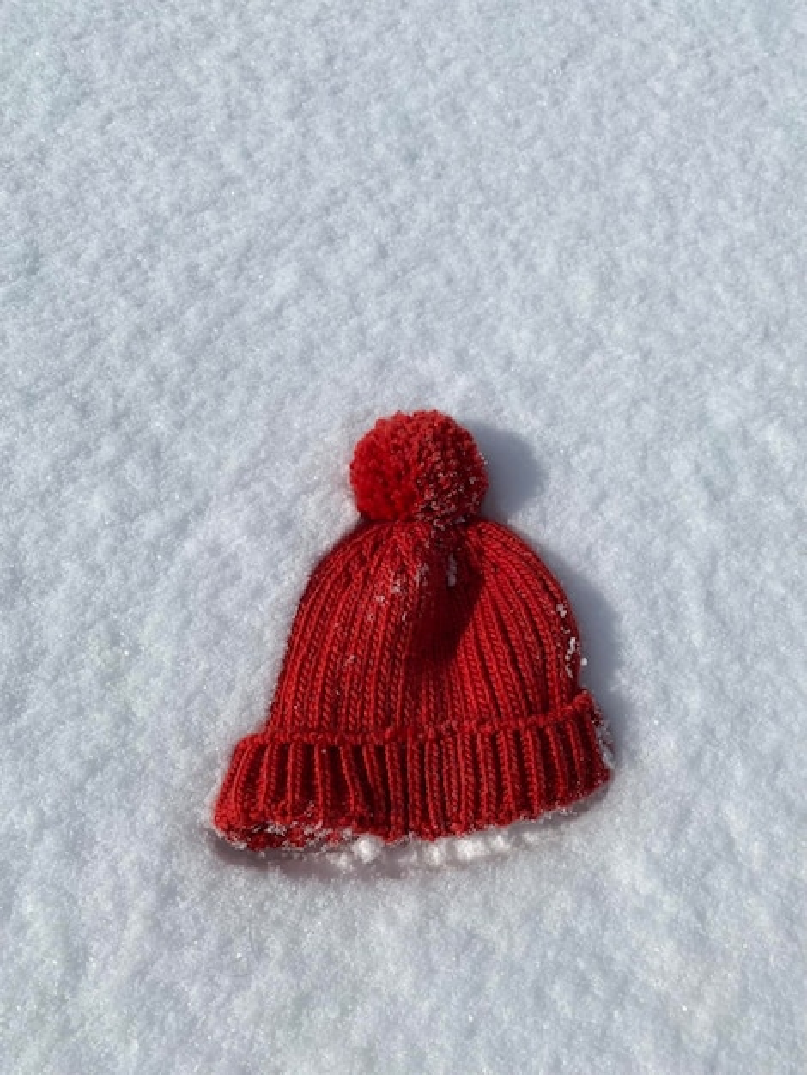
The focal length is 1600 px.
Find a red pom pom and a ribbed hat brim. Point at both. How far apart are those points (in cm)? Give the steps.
Red pom pom: at (418, 469), depth: about 94.9 cm
Ribbed hat brim: at (411, 780), depth: about 92.9 cm
Offset across the image: about 18.1 cm
Depth offset = 94.9 - 92.9 = 2.0 cm
Distance = sqrt(offset across the image^2 + depth offset^2) = sqrt(18.1^2 + 2.0^2) = 18.2 cm
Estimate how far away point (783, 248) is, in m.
1.099
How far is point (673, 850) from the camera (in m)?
0.957
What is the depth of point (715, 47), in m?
1.153
